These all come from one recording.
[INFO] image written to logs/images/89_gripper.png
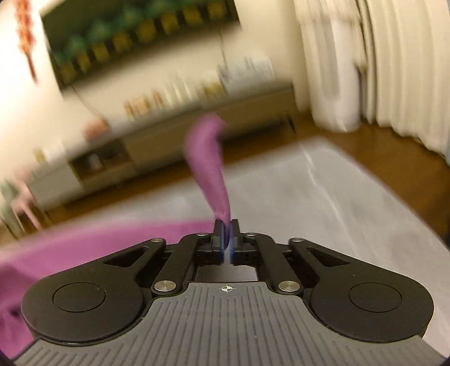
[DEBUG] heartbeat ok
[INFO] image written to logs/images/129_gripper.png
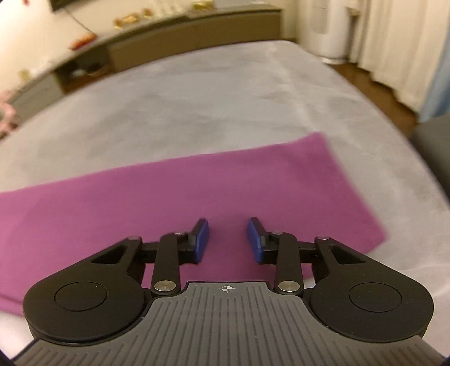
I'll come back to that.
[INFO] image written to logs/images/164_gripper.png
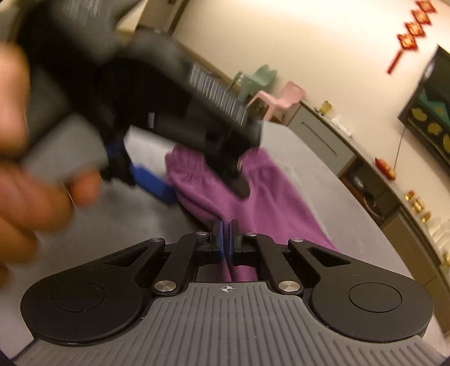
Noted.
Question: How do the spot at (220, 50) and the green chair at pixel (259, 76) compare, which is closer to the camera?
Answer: The green chair at pixel (259, 76)

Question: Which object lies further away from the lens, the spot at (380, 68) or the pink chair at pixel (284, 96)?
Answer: The pink chair at pixel (284, 96)

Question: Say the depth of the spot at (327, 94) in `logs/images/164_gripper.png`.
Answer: Around 1.68 m

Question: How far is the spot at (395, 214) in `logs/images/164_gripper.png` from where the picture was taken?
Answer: Around 1.02 m

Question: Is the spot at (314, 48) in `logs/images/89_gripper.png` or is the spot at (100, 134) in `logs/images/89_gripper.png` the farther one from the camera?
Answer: The spot at (100, 134) in `logs/images/89_gripper.png`

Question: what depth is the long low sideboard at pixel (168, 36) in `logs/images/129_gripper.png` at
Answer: Around 1.02 m

